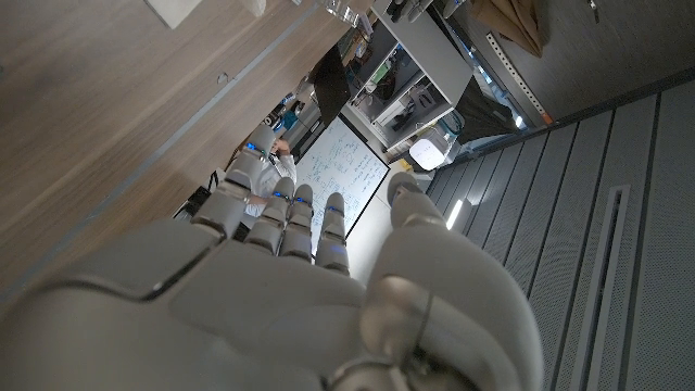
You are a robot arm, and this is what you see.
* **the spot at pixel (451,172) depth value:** 2.81 m
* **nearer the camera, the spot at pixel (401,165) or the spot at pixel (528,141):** the spot at pixel (528,141)
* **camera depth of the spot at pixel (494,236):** 1.78 m
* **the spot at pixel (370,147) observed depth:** 2.22 m
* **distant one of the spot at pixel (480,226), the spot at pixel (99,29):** the spot at pixel (480,226)
